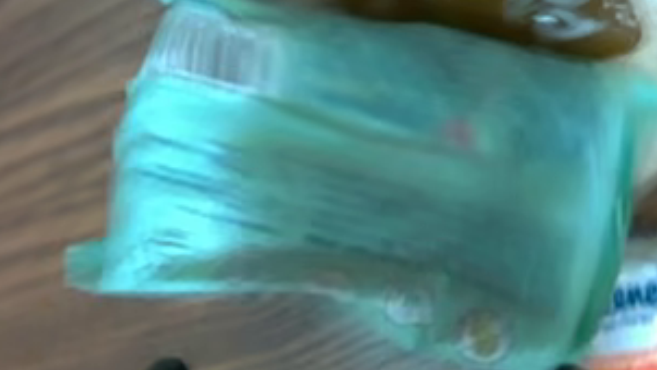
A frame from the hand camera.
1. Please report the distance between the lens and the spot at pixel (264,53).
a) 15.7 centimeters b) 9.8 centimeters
a
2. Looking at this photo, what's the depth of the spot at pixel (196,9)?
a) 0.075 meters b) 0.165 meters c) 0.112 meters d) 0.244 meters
b
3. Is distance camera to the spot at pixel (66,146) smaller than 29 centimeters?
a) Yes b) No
a
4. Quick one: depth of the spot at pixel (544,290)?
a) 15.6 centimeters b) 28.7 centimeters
a
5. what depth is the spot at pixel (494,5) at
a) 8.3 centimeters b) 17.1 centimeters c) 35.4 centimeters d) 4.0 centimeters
b
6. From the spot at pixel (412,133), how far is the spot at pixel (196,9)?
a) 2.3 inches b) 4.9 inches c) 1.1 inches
a
